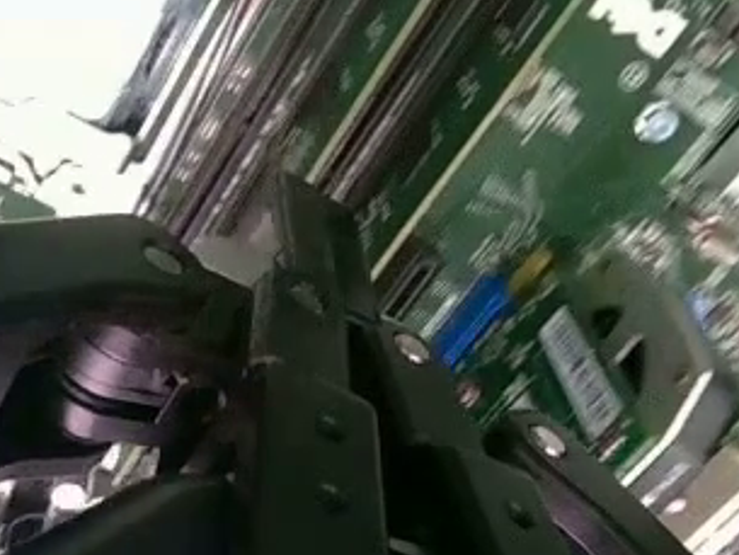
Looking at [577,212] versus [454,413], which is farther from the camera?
[577,212]

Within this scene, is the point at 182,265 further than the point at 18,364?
Yes

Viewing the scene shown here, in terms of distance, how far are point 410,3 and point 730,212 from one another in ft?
0.281

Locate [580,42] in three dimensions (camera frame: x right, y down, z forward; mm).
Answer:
(41, -47, 198)

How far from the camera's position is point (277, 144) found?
200 millimetres

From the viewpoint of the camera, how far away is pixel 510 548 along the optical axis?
0.301 feet

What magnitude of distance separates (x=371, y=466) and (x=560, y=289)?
112mm

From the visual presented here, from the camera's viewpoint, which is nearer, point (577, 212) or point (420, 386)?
point (420, 386)

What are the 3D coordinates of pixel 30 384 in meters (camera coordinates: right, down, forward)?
(-0.039, 0.012, 0.105)

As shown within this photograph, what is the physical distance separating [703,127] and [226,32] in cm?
10.1

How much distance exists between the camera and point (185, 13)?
7.11 inches

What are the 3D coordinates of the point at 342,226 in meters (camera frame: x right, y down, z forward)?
(-0.005, -0.008, 0.158)

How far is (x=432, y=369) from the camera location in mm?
131

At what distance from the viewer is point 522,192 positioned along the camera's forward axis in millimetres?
213

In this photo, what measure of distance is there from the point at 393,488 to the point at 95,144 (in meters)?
0.112

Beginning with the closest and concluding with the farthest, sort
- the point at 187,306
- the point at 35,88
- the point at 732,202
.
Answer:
1. the point at 187,306
2. the point at 35,88
3. the point at 732,202

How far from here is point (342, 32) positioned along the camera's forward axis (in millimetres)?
189

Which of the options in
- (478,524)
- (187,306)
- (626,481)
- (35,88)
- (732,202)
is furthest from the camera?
(732,202)

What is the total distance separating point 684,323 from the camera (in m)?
0.170

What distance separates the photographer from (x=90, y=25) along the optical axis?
0.178 meters

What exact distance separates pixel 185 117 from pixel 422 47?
4.9 cm

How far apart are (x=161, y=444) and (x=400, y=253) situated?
105mm

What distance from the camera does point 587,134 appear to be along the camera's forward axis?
208 mm
